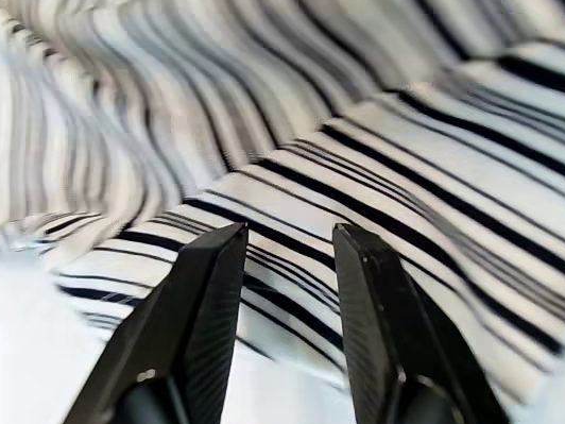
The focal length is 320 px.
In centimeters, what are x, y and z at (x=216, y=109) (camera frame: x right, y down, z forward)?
(-2.5, -3.9, 12.6)

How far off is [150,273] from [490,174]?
0.384 ft

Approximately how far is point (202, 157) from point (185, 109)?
0.073ft

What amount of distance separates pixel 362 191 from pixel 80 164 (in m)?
0.12

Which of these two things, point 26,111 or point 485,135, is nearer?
point 485,135

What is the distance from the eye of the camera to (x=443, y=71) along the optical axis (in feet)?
0.34

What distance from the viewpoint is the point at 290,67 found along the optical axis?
0.383ft

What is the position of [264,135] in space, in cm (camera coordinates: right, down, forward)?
(-0.6, -2.7, 11.5)

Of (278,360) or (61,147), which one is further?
(61,147)

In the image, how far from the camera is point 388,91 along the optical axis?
0.353 feet

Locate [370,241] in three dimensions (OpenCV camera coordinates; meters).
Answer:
(0.022, 0.007, 0.078)

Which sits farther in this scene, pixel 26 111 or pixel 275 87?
pixel 26 111

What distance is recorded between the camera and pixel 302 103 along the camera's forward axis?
0.371 feet

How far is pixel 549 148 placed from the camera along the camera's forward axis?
8.8 cm

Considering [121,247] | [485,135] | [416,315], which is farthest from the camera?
[121,247]

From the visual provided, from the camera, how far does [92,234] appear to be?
132 millimetres

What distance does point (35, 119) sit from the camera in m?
0.16

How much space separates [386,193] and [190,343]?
0.245 feet

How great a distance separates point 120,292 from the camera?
118 millimetres

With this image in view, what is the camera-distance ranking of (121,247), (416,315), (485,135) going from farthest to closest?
(121,247)
(485,135)
(416,315)

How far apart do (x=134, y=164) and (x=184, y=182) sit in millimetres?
29

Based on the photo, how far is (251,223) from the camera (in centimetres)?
11.2
